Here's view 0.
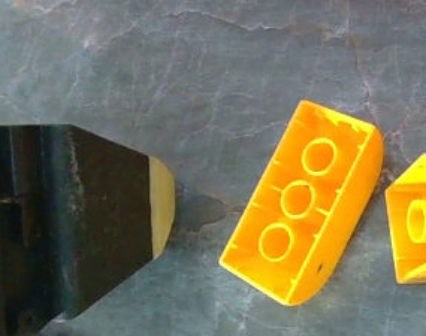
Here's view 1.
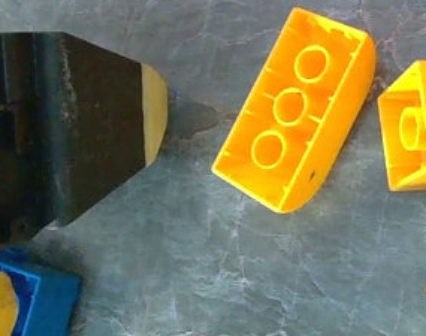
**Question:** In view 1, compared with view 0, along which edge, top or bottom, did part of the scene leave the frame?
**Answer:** top

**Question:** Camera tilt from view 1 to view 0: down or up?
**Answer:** up

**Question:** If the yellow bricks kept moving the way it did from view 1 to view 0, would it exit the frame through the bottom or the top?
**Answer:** the bottom

